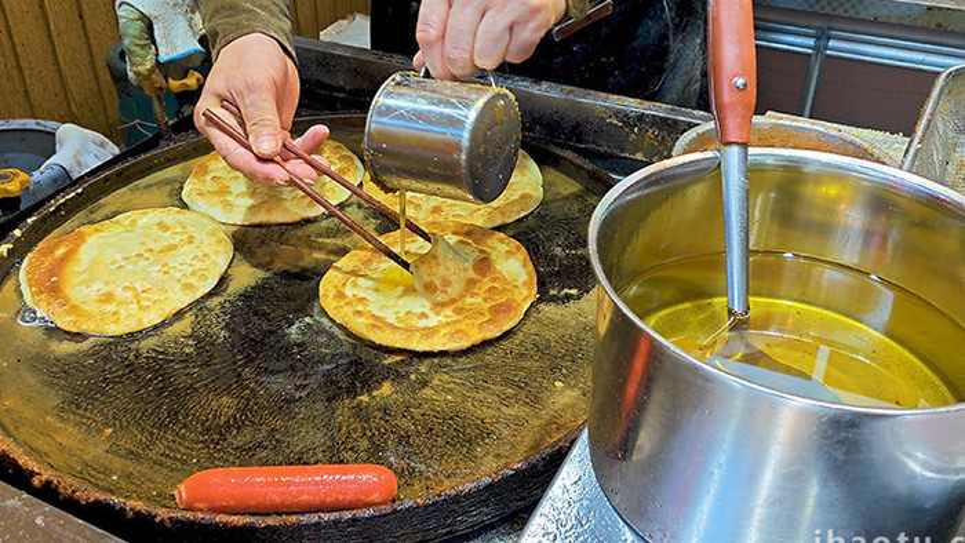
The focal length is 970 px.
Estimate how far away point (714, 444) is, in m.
0.428
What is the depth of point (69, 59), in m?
1.374
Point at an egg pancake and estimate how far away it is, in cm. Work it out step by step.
Pixel: (418, 313)
Edge pixels: (321, 305), (534, 283)
Size in the image = √((534 − 321)² + (305 − 283)²) = 214 px
Actual size ≈ 16.6 cm
Distance = focal length × actual size / size in the image = 970 × 16.6 / 214 = 75.2 cm
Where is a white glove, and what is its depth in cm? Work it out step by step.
Pixel: (80, 149)
Edge pixels: (47, 159), (116, 148)
Size in the image = √((116 − 47)² + (159 − 148)²) = 70 px
Actual size ≈ 7.8 cm
Distance = focal length × actual size / size in the image = 970 × 7.8 / 70 = 108.1 cm
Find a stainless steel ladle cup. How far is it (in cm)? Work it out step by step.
Pixel: (443, 137)
Edge pixels: (366, 126), (519, 148)
Size in the image = √((519 − 366)² + (148 − 126)²) = 155 px
Actual size ≈ 10.8 cm
Distance = focal length × actual size / size in the image = 970 × 10.8 / 155 = 67.6 cm
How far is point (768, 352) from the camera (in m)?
0.515
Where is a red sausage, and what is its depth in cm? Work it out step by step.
Pixel: (287, 489)
Edge pixels: (174, 492), (397, 487)
Size in the image = √((397 − 174)² + (492 − 487)²) = 223 px
Actual size ≈ 13.4 cm
Distance = focal length × actual size / size in the image = 970 × 13.4 / 223 = 58.3 cm
